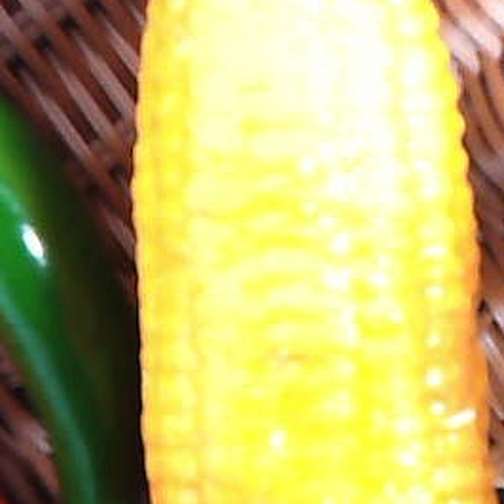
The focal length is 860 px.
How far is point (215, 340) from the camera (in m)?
0.10
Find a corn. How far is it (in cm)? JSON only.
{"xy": [307, 252], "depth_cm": 9.6}
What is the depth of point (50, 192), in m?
0.13
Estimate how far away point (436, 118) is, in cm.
10.3
